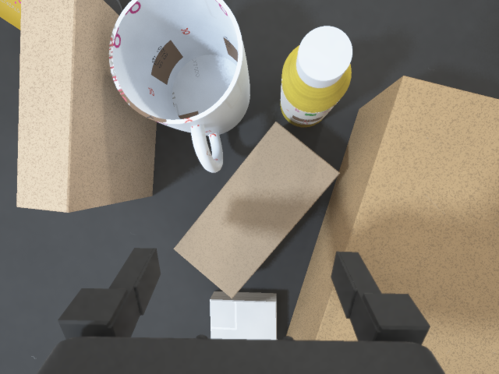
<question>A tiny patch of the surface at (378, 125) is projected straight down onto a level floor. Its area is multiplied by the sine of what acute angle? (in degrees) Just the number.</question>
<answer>0</answer>
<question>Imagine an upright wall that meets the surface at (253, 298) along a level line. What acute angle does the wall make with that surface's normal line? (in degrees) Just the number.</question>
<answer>88</answer>
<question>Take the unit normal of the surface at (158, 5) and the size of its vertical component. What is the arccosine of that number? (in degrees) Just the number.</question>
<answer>89</answer>
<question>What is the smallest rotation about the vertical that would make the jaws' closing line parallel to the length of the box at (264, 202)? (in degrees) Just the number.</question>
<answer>52</answer>
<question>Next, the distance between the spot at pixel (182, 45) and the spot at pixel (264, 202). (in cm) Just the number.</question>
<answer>16</answer>
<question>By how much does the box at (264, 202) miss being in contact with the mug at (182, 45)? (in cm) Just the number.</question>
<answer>1</answer>
